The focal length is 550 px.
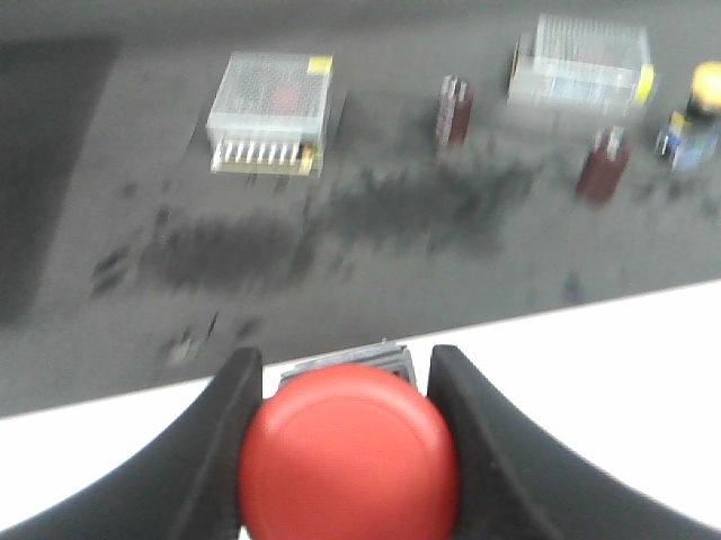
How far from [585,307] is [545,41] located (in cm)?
30.9

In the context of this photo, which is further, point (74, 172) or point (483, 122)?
point (483, 122)

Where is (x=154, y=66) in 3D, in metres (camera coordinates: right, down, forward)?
(-0.209, -0.194, 0.605)

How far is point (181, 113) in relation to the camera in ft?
1.797

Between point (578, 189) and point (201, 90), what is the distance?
0.377m

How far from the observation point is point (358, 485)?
0.092 meters

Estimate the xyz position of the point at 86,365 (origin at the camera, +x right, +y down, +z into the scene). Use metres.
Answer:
(-0.168, 0.077, 0.359)

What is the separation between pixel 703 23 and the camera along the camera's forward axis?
685mm

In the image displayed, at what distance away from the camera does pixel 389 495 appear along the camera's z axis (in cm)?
9.2

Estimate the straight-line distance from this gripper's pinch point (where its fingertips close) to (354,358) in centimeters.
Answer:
14.1

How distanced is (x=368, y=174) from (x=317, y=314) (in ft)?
0.503

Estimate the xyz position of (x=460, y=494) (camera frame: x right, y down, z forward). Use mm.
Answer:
(19, 42, 93)

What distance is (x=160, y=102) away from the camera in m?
0.558

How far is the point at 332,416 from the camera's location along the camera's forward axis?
97mm

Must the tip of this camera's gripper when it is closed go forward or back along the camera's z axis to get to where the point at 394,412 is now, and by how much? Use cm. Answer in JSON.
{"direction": "back", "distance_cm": 2.4}

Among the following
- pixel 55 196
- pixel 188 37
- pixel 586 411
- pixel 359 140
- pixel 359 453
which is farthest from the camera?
pixel 188 37

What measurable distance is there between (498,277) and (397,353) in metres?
0.214

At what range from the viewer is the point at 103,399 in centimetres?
34.2

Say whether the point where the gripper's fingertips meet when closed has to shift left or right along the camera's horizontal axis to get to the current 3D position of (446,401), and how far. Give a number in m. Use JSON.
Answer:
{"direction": "right", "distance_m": 0.018}

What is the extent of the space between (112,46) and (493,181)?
0.455 metres

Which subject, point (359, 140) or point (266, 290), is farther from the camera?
point (359, 140)

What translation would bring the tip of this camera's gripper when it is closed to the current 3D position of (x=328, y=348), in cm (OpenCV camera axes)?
(-1.3, 3.8, 24.7)

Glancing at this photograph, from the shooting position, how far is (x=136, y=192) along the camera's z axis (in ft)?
1.538

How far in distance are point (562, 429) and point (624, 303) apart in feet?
0.370

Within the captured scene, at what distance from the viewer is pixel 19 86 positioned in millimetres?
581

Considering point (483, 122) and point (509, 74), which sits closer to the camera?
point (483, 122)

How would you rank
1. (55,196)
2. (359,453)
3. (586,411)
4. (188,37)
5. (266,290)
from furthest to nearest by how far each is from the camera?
1. (188,37)
2. (55,196)
3. (266,290)
4. (586,411)
5. (359,453)
